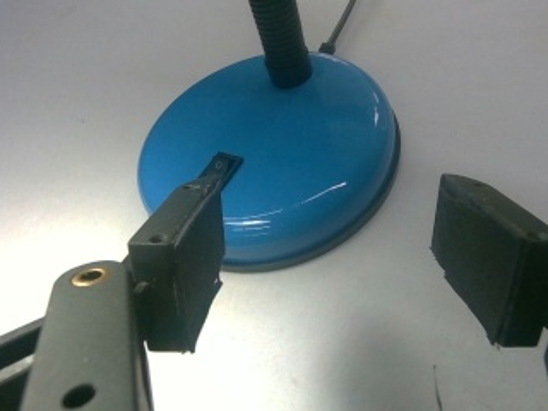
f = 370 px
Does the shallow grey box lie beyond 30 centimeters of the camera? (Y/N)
can't see any shallow grey box
